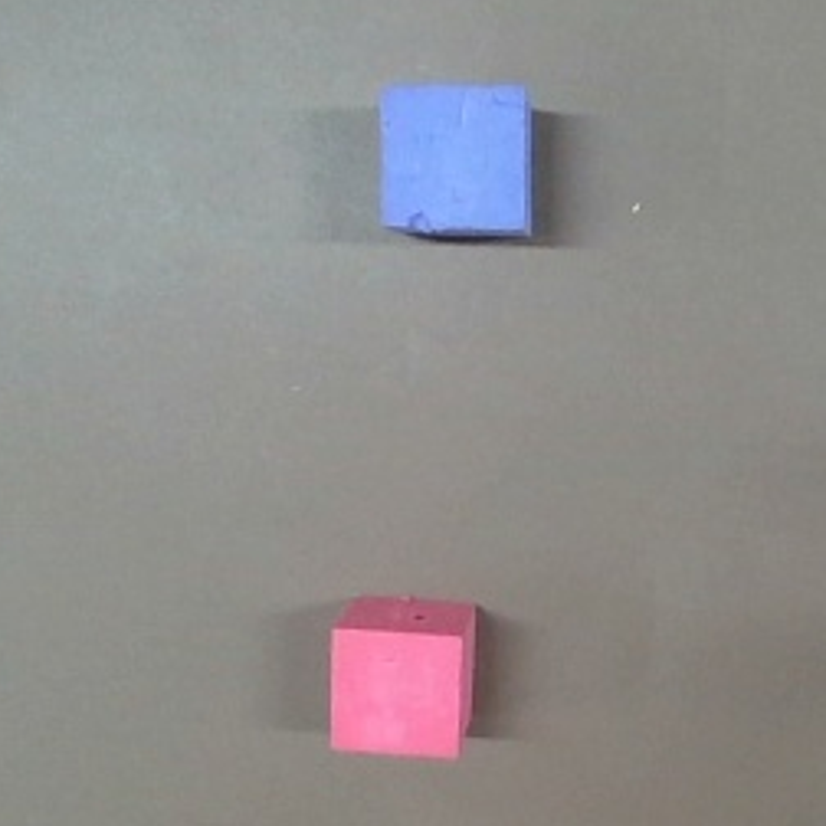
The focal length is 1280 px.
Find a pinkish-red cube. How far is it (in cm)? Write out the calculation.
Location: (404, 683)
Endpoints: (396, 754), (406, 597)
Apparent size = √((406 - 396)² + (754 - 597)²) = 157 px
Real size ≈ 7.6 cm
Depth = focal length × real size / apparent size = 1280 × 7.6 / 157 = 62.0 cm
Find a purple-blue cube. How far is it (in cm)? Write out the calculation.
Location: (460, 162)
Endpoints: (454, 241), (459, 84)
Apparent size = √((459 - 454)² + (241 - 84)²) = 157 px
Real size ≈ 6.4 cm
Depth = focal length × real size / apparent size = 1280 × 6.4 / 157 = 52.2 cm
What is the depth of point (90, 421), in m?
0.616
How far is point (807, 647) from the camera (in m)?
0.637
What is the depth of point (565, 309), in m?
0.604
